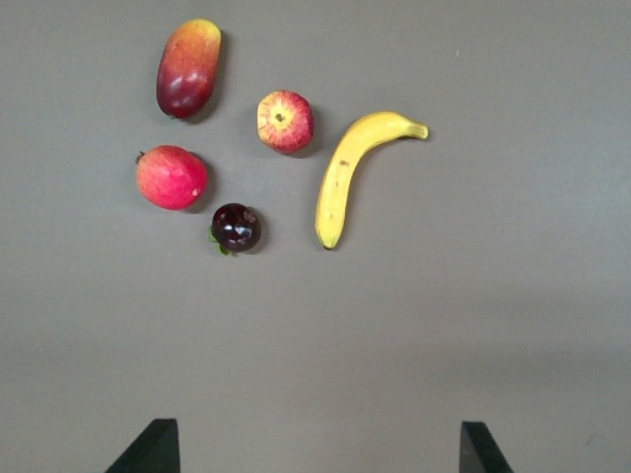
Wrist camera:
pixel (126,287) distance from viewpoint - 650 millimeters
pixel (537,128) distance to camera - 586 millimeters
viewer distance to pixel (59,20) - 652 millimeters
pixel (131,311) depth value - 650 millimeters
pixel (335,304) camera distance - 619 millimeters
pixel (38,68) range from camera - 656 millimeters
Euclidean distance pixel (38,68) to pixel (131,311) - 337 millimeters
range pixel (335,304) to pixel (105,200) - 333 millimeters
